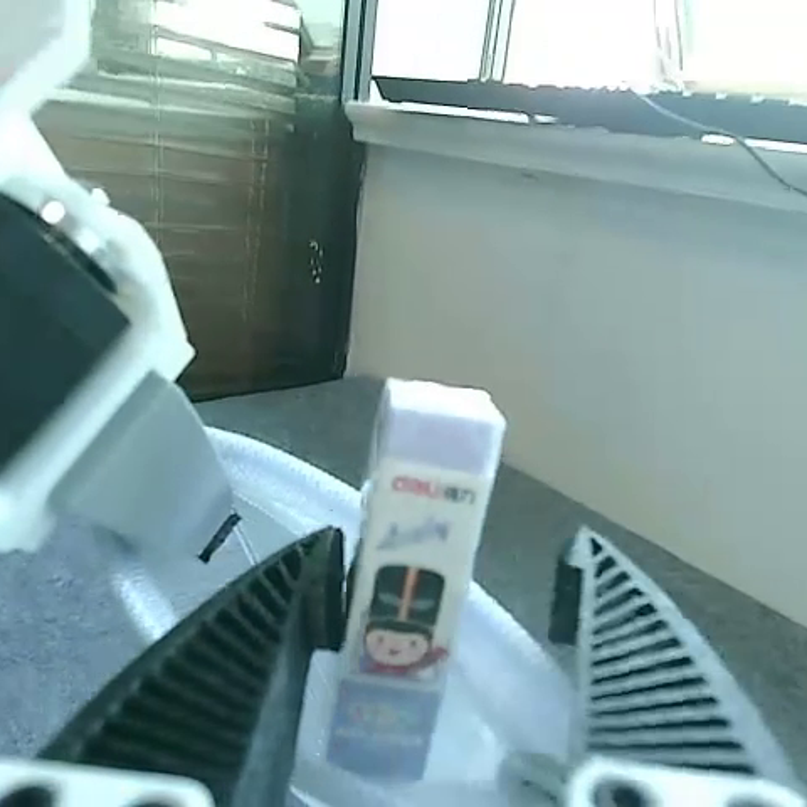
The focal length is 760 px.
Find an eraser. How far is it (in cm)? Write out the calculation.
Pixel: (412, 574)
Edges: (354, 570), (466, 592)
Span in the image = √((466 - 354)² + (592 - 570)²) = 114 px
Real span ≈ 1.8 cm
Depth = focal length · real span / span in the image = 760 · 1.8 / 114 = 12.0 cm
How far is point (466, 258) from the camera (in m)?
0.629
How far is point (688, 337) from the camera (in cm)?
48.9
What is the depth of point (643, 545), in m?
0.533
